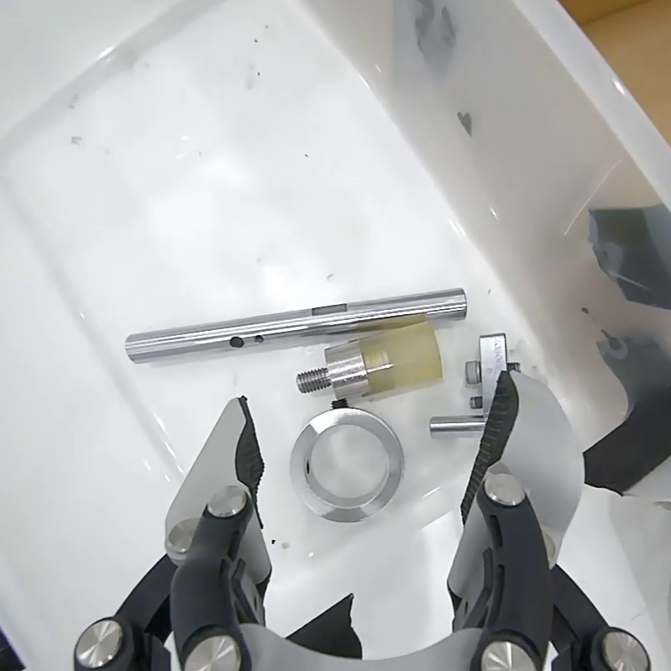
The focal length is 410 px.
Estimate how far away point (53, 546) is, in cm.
20.2
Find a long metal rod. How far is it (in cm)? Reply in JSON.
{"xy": [297, 326], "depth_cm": 19.1}
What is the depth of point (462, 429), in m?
0.190
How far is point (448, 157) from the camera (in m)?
0.181
